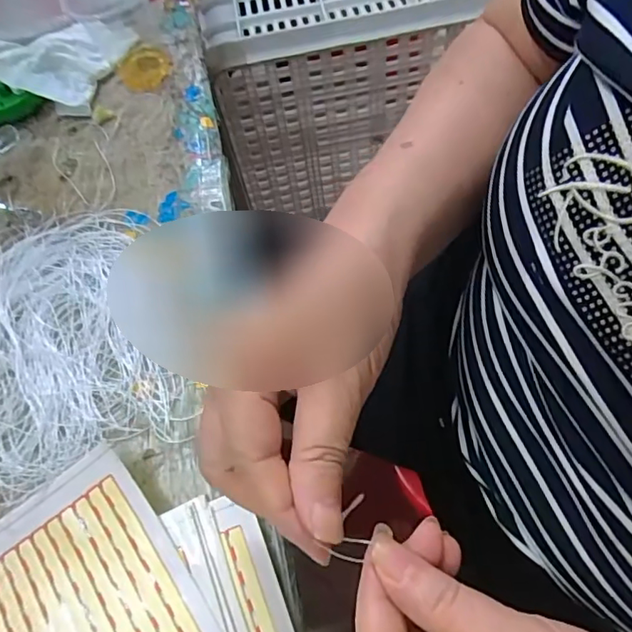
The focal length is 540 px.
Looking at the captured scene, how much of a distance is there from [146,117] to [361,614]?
40.2 cm

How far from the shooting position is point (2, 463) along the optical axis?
318 millimetres

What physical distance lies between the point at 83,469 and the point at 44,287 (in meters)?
0.139

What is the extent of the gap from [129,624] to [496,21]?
381 millimetres

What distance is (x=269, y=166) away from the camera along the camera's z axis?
2.363ft

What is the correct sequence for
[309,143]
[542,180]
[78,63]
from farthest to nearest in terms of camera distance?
[309,143], [78,63], [542,180]

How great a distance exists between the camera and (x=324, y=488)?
0.614 ft

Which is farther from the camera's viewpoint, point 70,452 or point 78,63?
point 78,63

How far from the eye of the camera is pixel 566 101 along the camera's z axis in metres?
0.196

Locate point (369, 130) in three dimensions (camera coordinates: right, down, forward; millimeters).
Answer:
(70, -239, 693)

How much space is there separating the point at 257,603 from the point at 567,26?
0.311m

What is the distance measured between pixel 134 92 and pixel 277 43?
188mm

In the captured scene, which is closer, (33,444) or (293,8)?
(33,444)

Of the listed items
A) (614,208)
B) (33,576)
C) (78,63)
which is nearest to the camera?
(614,208)

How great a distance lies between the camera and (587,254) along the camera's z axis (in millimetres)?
186

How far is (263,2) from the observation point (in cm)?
62.3

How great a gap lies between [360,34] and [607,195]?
47.4 centimetres

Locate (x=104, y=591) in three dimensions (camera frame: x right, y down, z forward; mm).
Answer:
(-109, 142, 276)

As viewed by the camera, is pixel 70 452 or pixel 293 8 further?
pixel 293 8

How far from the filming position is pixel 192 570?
10.87 inches

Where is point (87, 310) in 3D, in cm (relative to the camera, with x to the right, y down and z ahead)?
(-15.3, -0.4, 36.0)

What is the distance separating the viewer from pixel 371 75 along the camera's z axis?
62.0cm

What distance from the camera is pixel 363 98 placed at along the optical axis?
642 millimetres
